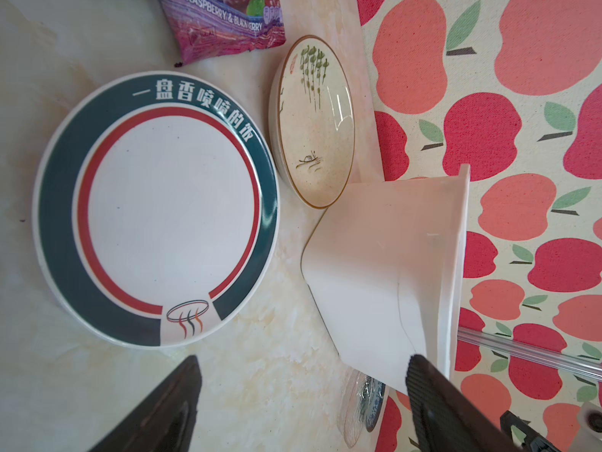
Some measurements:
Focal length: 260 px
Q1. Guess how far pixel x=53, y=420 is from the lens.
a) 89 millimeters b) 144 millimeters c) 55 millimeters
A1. b) 144 millimeters

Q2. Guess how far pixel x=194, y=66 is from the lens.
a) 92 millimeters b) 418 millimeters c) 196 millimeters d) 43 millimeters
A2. c) 196 millimeters

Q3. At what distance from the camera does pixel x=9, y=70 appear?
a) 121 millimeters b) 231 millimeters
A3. a) 121 millimeters

